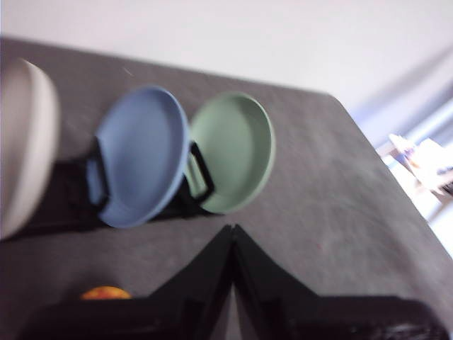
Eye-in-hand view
Q1. If this photo were printed as a transparency, would the apple appear on the right or left when viewed face-up?
A1. left

Q2. Suppose a hand presses on the camera-view right side of the apple and shoves it sideways; will the apple go toward the gripper or away from the gripper?
A2. away from the gripper

